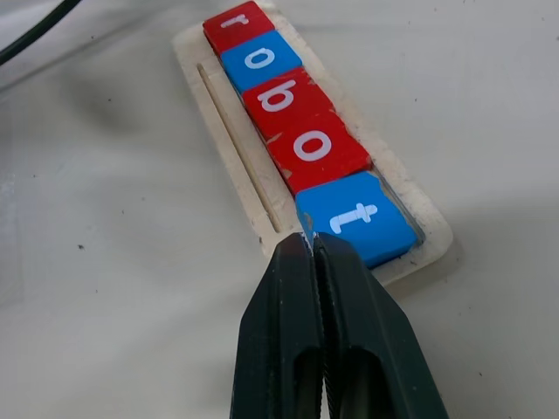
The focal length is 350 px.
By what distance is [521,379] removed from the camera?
0.095 meters

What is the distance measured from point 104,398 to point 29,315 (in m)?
0.049

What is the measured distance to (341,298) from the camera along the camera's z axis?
0.219ft

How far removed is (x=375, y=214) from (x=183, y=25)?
0.538 ft

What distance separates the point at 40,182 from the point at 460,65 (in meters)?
0.203

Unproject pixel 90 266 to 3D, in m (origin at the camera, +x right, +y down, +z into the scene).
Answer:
(-0.074, 0.023, 0.137)

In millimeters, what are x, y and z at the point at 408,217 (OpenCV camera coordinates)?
(47, 3, 122)

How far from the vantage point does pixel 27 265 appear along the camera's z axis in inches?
5.61

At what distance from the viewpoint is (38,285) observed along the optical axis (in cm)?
13.7

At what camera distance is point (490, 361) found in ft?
0.323

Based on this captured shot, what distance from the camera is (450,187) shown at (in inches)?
4.97

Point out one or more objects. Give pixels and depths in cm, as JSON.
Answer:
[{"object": "pale wooden tray", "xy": [231, 144], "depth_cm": 15.1}]

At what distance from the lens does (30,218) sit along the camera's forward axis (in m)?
0.154

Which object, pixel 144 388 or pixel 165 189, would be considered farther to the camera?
pixel 165 189

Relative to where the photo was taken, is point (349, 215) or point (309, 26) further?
point (309, 26)

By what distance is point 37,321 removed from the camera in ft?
0.425

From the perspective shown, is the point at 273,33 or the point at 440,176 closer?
the point at 440,176

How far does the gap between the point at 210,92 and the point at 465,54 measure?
120 millimetres
